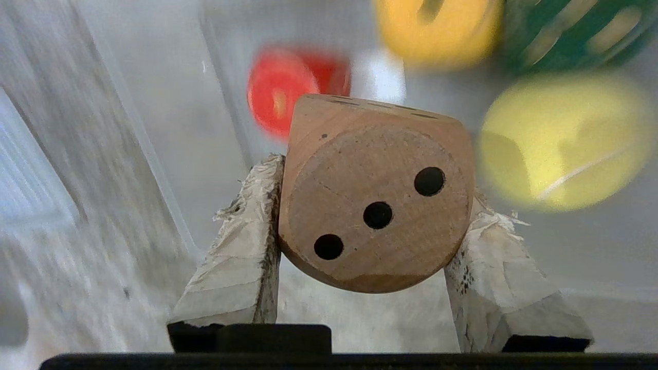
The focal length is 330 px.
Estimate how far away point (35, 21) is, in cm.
31.3
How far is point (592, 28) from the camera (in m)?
0.116
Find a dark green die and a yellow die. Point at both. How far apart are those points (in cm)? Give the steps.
Dark green die: at (565, 30), depth ≈ 11.9 cm
Yellow die: at (436, 25), depth ≈ 13.6 cm
Offset in the image plane ≈ 4.3 cm
Depth offset = 13.6 - 11.9 = 1.7 cm
Total distance = √(offset in the image plane² + depth offset²) = √(4.3² + 1.7²) = 4.6 cm
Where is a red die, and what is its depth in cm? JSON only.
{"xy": [288, 87], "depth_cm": 17.9}
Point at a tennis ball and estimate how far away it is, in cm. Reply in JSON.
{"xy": [565, 139], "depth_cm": 12.7}
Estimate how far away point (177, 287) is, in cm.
40.5
